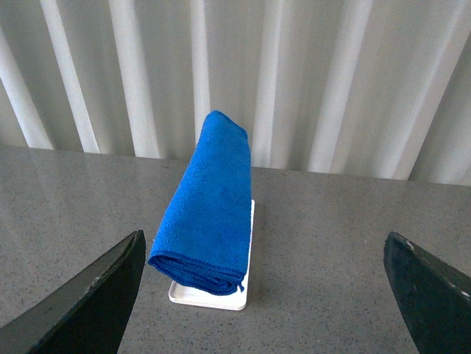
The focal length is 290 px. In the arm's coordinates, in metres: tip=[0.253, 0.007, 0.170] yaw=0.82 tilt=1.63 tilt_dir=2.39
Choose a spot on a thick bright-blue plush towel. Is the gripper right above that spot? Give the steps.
Thick bright-blue plush towel: pixel (209, 206)
Where the gripper would land: below the image
Error right in the image ~ -0.034 m
Error up in the image ~ 0.210 m
Image right, in the arm's axes = (cos(yaw), sin(yaw)) = (cos(0.82), sin(0.82)) = (0.682, 0.731)
Image up, in the arm's axes = (-sin(yaw), cos(yaw)) = (-0.731, 0.682)
Move = error right * image right + error up * image up = -0.034 * (0.682, 0.731) + 0.210 * (-0.731, 0.682) = (-0.177, 0.118) m
Target = tip + move = (0.253, 0.007) + (-0.177, 0.118) = (0.076, 0.125) m
Distance to move = sqrt((-0.177)**2 + 0.118**2) = 0.213 m
Lined up (within 0.02 m)? 0.213 >= 0.02, so no
